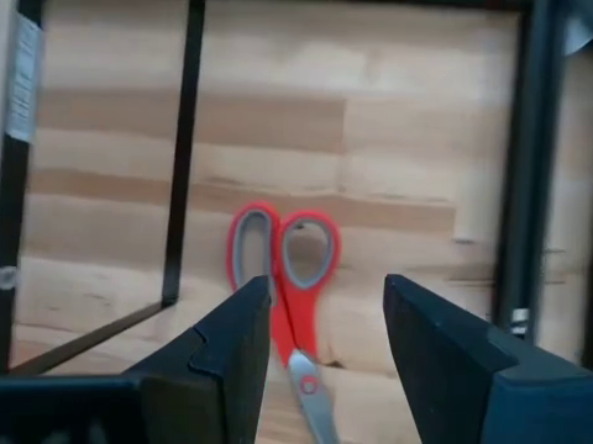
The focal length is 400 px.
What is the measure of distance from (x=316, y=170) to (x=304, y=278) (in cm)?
7.0

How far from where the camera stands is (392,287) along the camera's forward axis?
3.91 inches

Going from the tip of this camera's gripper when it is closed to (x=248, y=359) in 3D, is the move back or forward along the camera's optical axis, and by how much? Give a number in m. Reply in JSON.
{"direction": "back", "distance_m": 0.034}

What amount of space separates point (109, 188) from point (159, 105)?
6.6cm

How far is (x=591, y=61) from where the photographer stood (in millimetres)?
252

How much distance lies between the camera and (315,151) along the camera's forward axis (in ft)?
0.86

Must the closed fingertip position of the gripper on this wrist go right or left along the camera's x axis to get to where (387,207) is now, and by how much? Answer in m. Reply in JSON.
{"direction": "right", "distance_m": 0.048}

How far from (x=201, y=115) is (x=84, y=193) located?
0.10 meters

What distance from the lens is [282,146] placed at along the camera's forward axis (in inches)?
10.37

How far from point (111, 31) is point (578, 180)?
1.060ft

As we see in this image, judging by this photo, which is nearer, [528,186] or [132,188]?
[528,186]

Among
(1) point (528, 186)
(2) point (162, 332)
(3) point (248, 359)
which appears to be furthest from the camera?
(2) point (162, 332)

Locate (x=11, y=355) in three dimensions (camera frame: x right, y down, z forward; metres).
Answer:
(-0.194, 0.091, 0.270)

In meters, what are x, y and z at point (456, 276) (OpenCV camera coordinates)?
(0.101, 0.035, 0.254)

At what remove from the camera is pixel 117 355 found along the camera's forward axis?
0.870 ft

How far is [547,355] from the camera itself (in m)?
0.06

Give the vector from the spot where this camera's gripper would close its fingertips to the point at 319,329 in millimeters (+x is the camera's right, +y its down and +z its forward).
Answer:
(5, 51, 148)

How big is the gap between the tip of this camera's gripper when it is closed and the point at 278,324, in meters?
0.15

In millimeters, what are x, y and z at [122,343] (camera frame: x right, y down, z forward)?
(-116, 81, 265)

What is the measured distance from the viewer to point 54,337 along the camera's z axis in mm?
268

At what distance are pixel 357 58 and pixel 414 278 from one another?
14.7 cm

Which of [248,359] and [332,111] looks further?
[332,111]

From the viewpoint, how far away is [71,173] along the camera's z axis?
0.891 feet

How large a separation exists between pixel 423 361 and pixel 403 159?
19.4 centimetres

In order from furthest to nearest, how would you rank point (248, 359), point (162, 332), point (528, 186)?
point (162, 332) > point (528, 186) > point (248, 359)

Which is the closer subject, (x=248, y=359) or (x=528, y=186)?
(x=248, y=359)

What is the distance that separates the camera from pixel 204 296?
0.863ft
